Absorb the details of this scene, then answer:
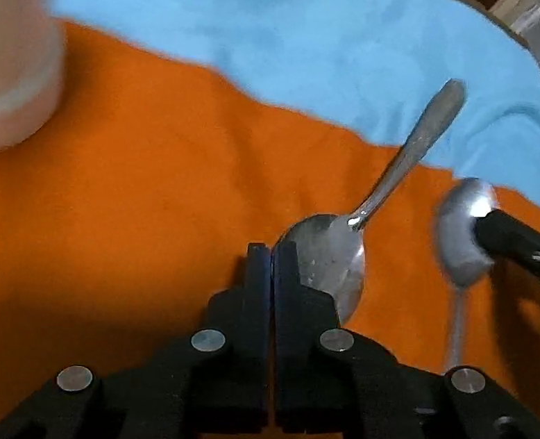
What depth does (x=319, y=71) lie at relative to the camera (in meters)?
0.198

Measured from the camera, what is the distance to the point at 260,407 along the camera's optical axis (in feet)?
0.239

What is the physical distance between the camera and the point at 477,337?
180 millimetres

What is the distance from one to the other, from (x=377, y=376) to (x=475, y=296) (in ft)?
0.465

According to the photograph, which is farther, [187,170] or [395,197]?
[395,197]

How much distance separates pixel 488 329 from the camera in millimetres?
187

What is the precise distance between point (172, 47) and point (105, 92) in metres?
0.038

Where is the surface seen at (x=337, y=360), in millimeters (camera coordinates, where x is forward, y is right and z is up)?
(80, 13, -28)

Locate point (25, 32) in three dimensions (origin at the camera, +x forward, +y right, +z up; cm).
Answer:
(8.6, -6.2, 4.4)

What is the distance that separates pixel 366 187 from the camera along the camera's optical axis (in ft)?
0.589

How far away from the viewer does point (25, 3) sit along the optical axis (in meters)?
0.078

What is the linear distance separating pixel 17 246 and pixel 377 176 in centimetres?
14.6

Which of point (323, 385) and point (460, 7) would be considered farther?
point (460, 7)

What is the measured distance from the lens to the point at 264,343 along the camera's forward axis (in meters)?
0.088

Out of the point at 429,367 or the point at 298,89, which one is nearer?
the point at 429,367

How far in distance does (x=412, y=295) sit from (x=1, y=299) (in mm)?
150

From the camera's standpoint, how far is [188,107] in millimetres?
155
